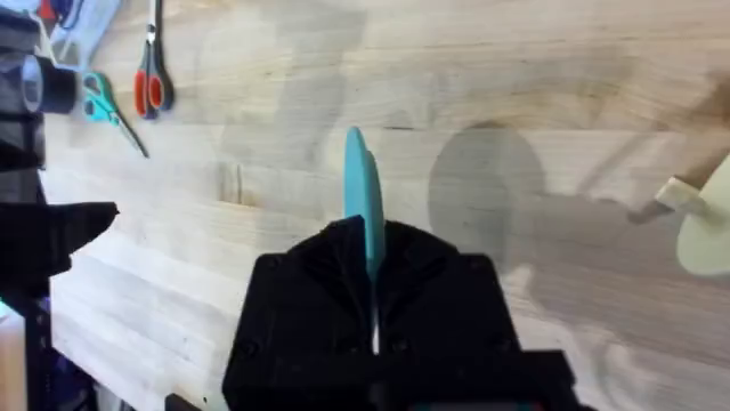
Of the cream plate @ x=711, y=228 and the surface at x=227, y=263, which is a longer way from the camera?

That's the surface at x=227, y=263.

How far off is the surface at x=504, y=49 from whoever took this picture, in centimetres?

It's roughly 30.5 centimetres from the lens.

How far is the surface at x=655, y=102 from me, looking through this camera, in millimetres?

It's roughly 256 millimetres from the lens.

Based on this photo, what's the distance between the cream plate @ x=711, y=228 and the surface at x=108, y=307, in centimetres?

roughly 80.0 centimetres

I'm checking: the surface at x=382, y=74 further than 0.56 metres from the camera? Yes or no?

no

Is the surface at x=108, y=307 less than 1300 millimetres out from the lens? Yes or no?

yes

